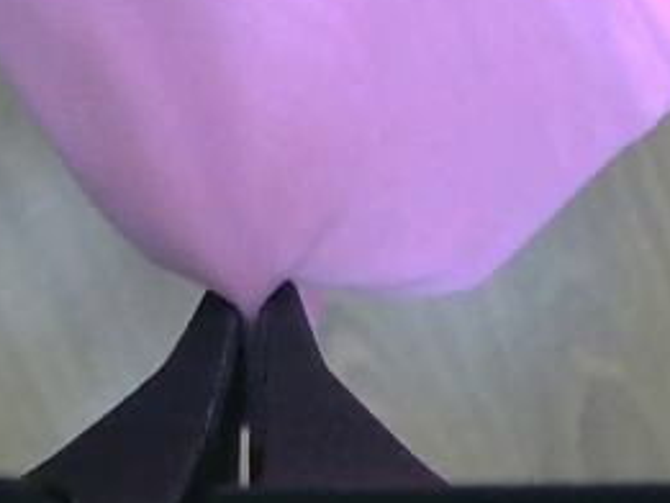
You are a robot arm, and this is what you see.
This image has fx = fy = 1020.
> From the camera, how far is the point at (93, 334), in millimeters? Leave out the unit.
299
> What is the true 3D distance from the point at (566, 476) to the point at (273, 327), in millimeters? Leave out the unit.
234
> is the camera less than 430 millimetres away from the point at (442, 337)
yes
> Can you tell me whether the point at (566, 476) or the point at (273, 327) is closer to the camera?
point at (273, 327)
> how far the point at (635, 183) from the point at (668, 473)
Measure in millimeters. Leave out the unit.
99
